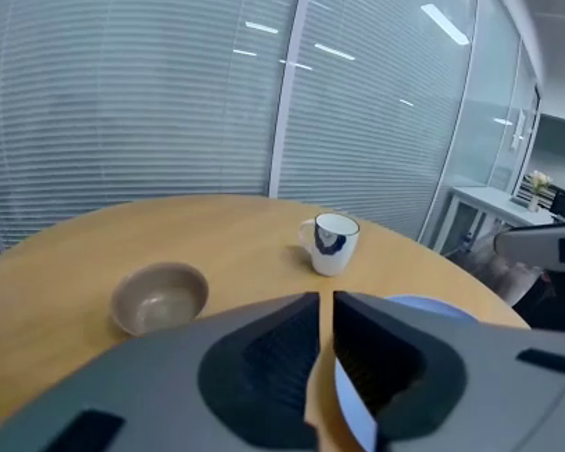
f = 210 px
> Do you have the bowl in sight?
Yes
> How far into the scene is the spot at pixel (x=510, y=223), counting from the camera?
Its depth is about 812mm.
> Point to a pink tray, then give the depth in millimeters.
I don't see a pink tray.
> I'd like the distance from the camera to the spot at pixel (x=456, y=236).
The camera is 1543mm from the spot at pixel (x=456, y=236).
